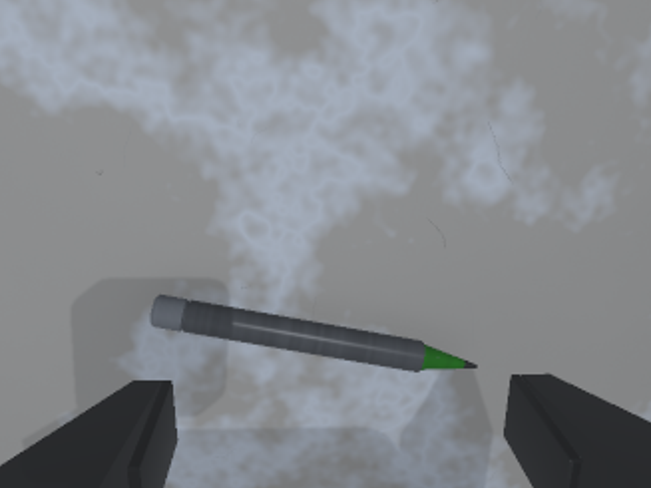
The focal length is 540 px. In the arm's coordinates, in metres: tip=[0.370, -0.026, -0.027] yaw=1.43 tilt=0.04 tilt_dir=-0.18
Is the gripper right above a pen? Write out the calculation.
Pen: pixel (299, 335)
Where the gripper would land: (334, 357)
Gap right in the picture ≈ -0.010 m
Gap up in the picture ≈ 0.008 m
Picture right, in the arm's axes = (cos(yaw), sin(yaw)) = (cos(1.43), sin(1.43)) = (0.140, 0.990)
Picture up, in the arm's axes = (-sin(yaw), cos(yaw)) = (-0.990, 0.140)
Move = gap right · picture right + gap up · picture up = -0.010 · (0.140, 0.990) + 0.008 · (-0.990, 0.140) = (-0.009, -0.009) m
New position = tip + move = (0.370, -0.026) + (-0.009, -0.009) = (0.361, -0.035) m
Length of the move = √((-0.009)² + (-0.009)²) = 0.013 m
Lined up (within 0.02 m)? 0.013 < 0.02, so yes
